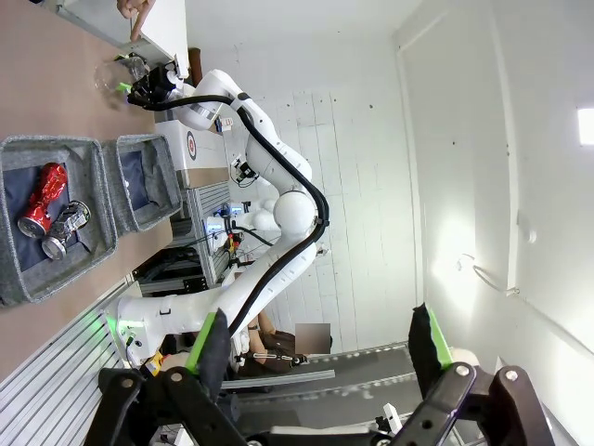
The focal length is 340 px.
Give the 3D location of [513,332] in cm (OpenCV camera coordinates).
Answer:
(158.5, 76.3, 205.1)

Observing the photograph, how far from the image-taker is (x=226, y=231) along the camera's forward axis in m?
2.158

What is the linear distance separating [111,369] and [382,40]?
3880 mm

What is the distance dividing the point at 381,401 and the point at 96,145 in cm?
381.6

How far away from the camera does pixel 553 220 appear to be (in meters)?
1.577

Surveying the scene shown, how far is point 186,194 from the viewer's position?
6.385 feet

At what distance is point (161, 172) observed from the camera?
35.28 inches

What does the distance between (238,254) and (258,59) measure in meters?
2.125

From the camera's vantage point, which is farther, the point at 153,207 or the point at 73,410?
the point at 153,207

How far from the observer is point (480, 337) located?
8.399ft

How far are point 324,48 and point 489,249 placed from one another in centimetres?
264.5

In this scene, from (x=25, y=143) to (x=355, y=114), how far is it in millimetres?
3507

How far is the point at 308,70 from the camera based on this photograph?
3383 mm

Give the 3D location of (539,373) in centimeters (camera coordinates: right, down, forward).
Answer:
(163.1, 98.3, 170.9)

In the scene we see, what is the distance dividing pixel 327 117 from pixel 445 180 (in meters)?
1.438

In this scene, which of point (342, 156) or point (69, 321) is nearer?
point (69, 321)

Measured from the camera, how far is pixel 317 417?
3.347 m

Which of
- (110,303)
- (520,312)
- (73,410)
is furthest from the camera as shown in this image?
(520,312)

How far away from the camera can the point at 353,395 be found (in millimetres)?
3576

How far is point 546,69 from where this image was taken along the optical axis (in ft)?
4.488

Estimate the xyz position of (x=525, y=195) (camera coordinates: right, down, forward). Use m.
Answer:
(1.460, -0.214, 1.819)

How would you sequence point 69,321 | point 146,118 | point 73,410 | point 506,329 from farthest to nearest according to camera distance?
1. point 506,329
2. point 146,118
3. point 73,410
4. point 69,321

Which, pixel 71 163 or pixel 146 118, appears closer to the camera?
pixel 71 163
